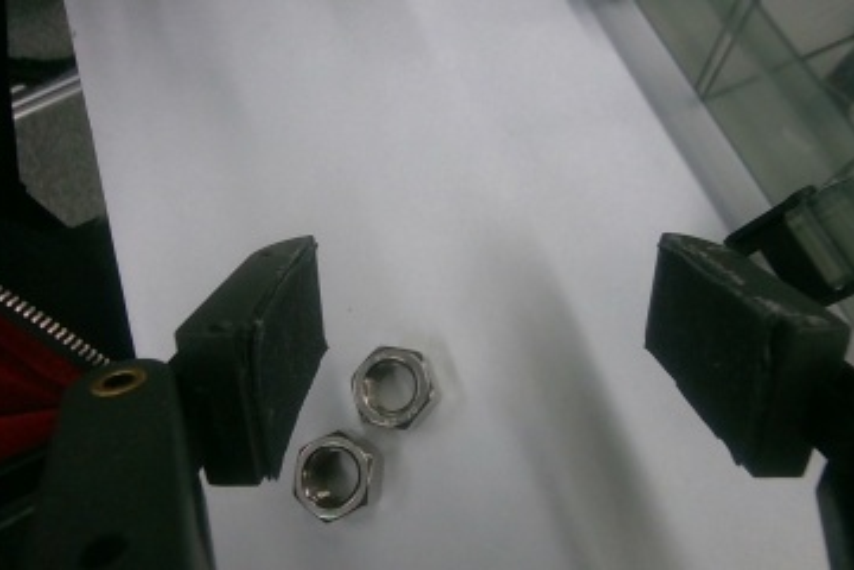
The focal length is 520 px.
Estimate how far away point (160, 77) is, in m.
0.191
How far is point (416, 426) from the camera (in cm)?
14.0
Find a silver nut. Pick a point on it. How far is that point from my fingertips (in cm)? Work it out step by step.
Where the fingertips would meet: pixel (490, 314), depth ≈ 11.2 cm
Silver nut: pixel (385, 414), depth ≈ 13.4 cm
Forward = object depth − fingertip depth = 13.4 − 11.2 = 2.2 cm
Right of the fingertips ≈ -2.6 cm
Down from the fingertips ≈ 2.7 cm
Total distance = √(forward² + right² + down²) = √(2.2² + (-2.6)² + 2.7²) = 4.3 cm
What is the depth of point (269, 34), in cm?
19.0
